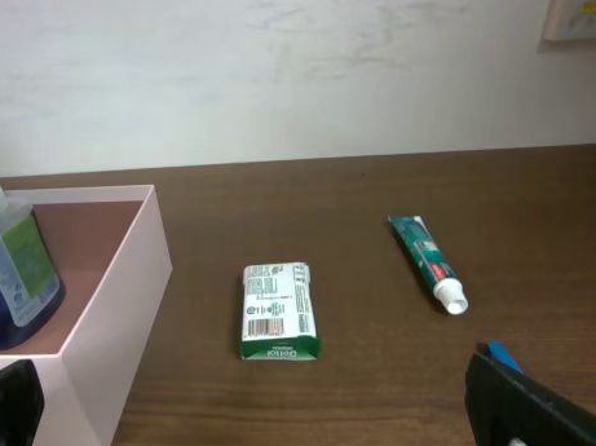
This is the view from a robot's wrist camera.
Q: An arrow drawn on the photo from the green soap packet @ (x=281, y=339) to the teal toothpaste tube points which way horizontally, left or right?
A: Right.
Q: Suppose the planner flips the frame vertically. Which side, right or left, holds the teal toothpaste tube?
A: Right.
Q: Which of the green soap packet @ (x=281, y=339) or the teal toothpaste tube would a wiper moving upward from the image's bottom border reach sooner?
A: The green soap packet.
